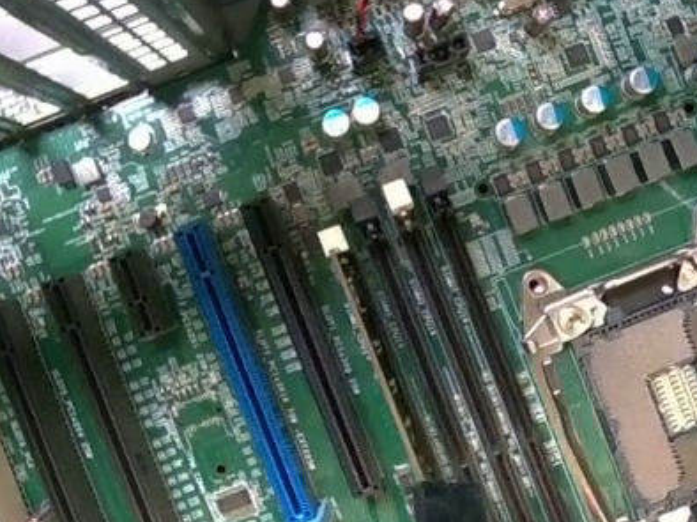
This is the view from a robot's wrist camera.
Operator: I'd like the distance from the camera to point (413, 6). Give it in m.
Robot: 0.19 m
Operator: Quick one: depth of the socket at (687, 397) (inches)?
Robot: 8 in
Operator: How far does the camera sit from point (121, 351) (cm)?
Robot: 21 cm
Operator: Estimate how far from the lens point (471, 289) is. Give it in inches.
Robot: 8 in
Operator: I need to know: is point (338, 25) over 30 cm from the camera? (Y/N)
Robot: N
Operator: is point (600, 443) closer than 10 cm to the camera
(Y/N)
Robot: N
